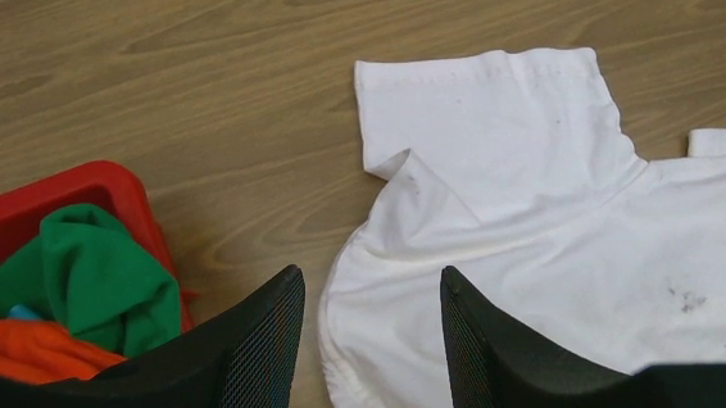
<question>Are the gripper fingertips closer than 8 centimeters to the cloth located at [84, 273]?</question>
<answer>no</answer>
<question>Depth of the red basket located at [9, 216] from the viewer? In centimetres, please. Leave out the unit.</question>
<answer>25.1</answer>
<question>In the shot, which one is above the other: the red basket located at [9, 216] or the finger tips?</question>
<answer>the red basket located at [9, 216]</answer>
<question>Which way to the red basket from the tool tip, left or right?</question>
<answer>left</answer>
